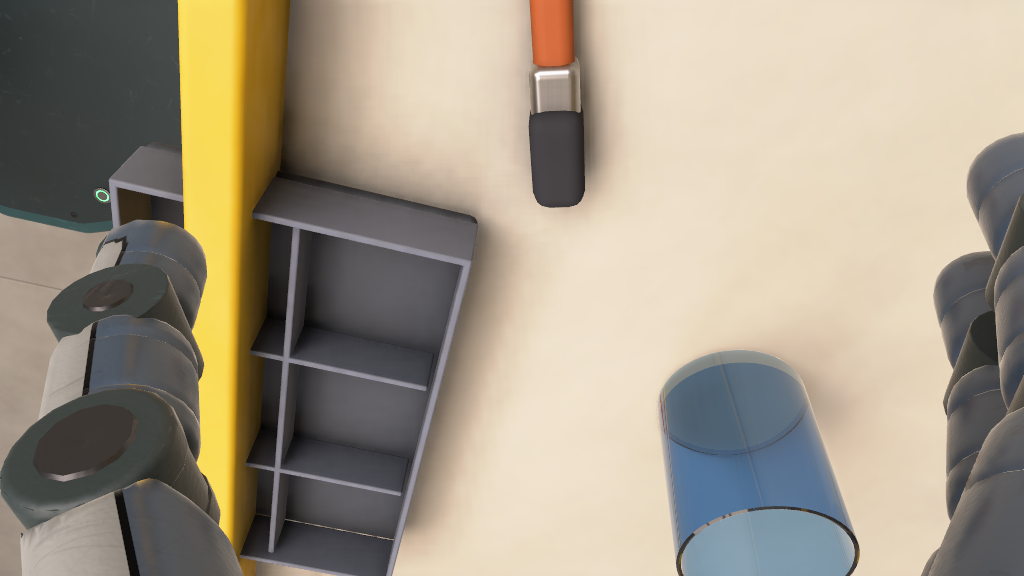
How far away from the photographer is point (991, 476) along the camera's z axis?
0.062 m

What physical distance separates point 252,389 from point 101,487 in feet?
0.915

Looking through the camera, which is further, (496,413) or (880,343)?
(496,413)

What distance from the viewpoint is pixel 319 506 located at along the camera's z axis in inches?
16.43

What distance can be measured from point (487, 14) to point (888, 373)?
0.776ft

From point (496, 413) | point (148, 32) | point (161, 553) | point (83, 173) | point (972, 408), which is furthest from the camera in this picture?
point (83, 173)

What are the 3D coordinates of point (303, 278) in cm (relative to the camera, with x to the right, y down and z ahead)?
(-8.4, -0.4, 31.0)

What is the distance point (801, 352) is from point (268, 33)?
0.252 m

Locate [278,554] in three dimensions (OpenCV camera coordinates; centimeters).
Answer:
(-12.4, 14.1, 40.9)

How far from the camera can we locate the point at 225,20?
21.8cm

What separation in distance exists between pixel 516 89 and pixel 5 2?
0.796 meters

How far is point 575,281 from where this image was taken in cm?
32.6

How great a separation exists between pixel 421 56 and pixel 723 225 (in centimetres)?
13.3

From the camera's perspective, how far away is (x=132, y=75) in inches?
33.76

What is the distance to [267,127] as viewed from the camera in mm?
268

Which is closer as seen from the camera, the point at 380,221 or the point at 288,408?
the point at 380,221

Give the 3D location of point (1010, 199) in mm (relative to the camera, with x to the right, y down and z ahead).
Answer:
(61, -11, 94)

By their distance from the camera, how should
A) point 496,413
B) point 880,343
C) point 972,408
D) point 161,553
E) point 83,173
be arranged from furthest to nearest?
1. point 83,173
2. point 496,413
3. point 880,343
4. point 972,408
5. point 161,553

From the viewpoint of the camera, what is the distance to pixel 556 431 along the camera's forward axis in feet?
1.254

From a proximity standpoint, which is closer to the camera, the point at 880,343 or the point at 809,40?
the point at 809,40

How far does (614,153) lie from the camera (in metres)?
0.288

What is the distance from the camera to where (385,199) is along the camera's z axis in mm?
300
